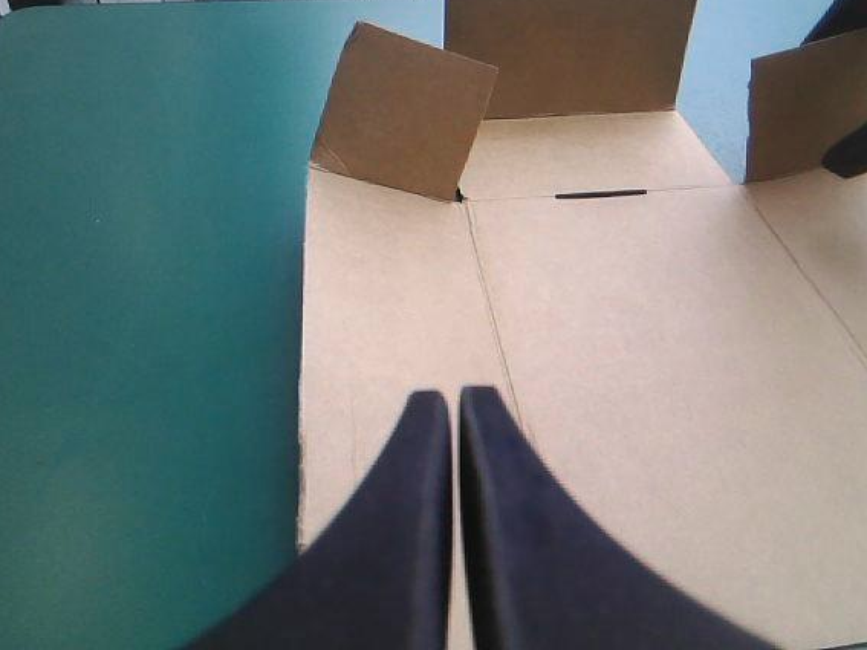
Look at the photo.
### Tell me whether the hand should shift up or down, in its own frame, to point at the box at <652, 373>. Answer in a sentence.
Move the gripper down.

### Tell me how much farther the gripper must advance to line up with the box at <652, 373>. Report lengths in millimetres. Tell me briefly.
Still 220mm.

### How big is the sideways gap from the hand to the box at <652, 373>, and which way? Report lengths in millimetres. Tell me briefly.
100mm to the right, approximately.

